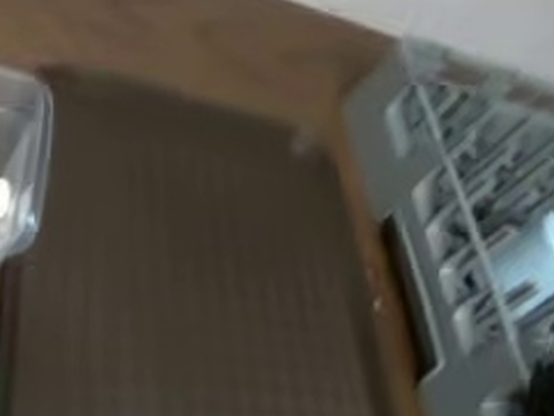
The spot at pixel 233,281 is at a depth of 23.2 inches.
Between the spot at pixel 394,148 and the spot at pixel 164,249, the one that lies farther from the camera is the spot at pixel 394,148.
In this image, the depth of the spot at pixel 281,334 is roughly 23.1 inches.
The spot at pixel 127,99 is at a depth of 24.9 inches.
